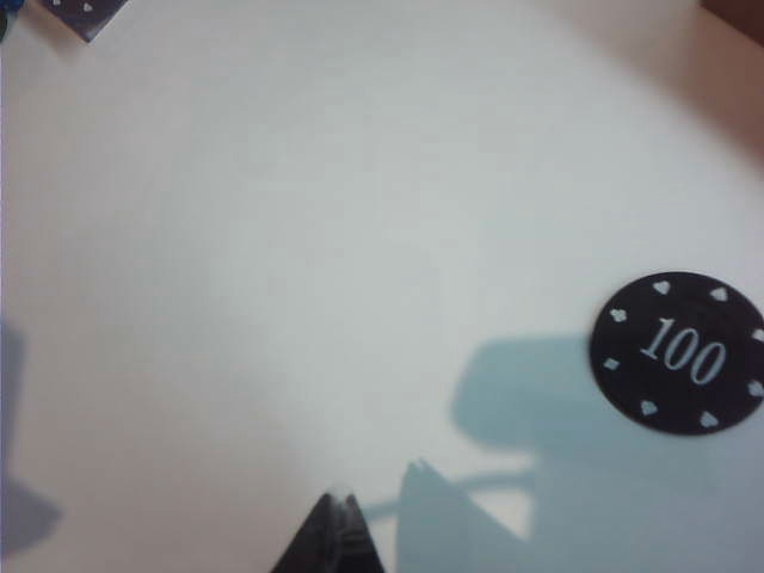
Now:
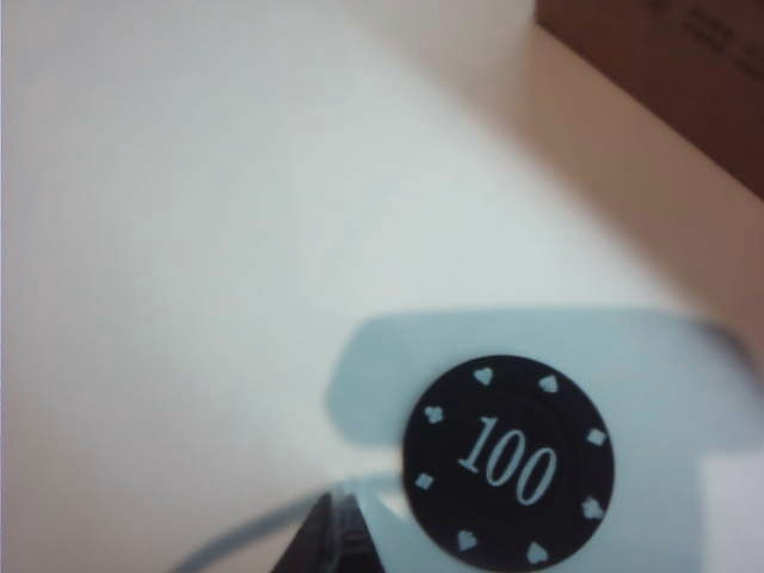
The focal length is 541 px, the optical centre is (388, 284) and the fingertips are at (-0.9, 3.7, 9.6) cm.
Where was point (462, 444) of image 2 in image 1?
[644, 338]
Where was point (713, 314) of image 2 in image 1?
out of view
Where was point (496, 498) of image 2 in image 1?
[673, 378]
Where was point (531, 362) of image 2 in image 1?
[703, 277]
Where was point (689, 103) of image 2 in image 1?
out of view
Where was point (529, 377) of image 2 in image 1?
[701, 289]
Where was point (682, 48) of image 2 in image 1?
out of view
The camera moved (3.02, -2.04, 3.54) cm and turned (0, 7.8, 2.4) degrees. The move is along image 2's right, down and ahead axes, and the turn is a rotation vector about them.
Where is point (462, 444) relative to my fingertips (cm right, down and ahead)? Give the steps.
Same point in image 1: (644, 338)
Lens distortion: small
With the camera's turn undone = (644, 338) rotated by (0, -7.8, -2.4) degrees = (561, 326)
Shift in y = 326 − 444 = -118 px
Pixels from centre = 326 − 284 = 42 px
Depth = (focal length × move down − pixels from centre × move ahead) / shift = (541 × (-2.04) − 42 × 3.54) / (-118) = (-1103.64 − 148.68) / (-118) = -1252.32 / (-118) = 10.6 cm
Right of the camera = (x − centre x) × depth / focal length = (462 − 388) × 10.6 / 541 = 1.4 cm
Down from the camera = (y − centre y) × depth / focal length = (444 − 284) × 10.6 / 541 = 3.1 cm
Offset = (right, down, depth) − fingertips = (1.4, 3.1, 10.6) − (-0.9, 3.7, 9.6) = (2.3, -0.6, 1.0) cm
Between the fingers? maybe
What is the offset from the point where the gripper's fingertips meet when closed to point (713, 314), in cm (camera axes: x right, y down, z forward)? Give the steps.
Same point in image 1: out of view, so can't triangulate
Estimated depth ≈ 10.7 cm
Right of the camera = (x − centre x) × depth / focal length = (713 − 388) × 10.7 / 541 = 6.4 cm
Down from the camera = (y − centre y) × depth / focal length = (314 − 284) × 10.7 / 541 = 0.6 cm
Offset = (right, down, depth) − fingertips = (6.4, 0.6, 10.7) − (-0.9, 3.7, 9.6) = (7.3, -3.1, 1.1) cm
Between the fingers? no
